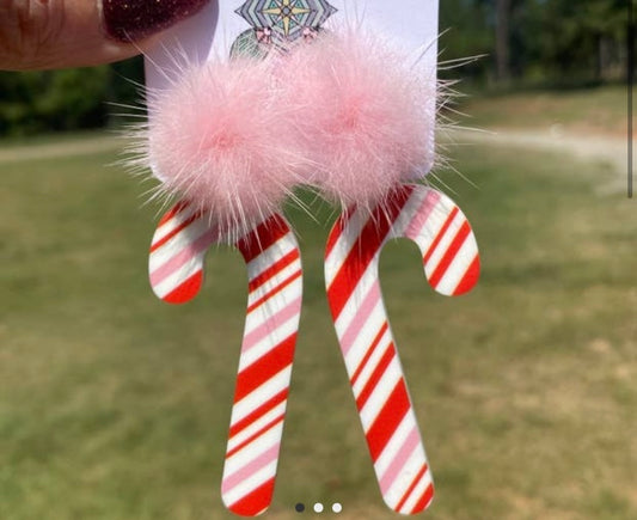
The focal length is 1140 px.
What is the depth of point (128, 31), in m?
0.204
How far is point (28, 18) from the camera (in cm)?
20.2
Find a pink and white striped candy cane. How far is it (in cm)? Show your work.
Location: (375, 328)
Edges: (387, 505), (402, 187)
Apparent size = √((402 − 387)² + (505 − 187)²) = 318 px
Actual size ≈ 6.0 cm
Distance from the camera = focal length × actual size ÷ apparent size = 1140 × 6.0 ÷ 318 = 21.5 cm
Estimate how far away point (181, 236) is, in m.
0.215
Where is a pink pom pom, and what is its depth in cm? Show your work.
Location: (225, 142)
Edges: (198, 66), (253, 224)
Apparent size = √((253 − 198)² + (224 − 66)²) = 167 px
Actual size ≈ 3.0 cm
Distance from the camera = focal length × actual size ÷ apparent size = 1140 × 3.0 ÷ 167 = 20.5 cm
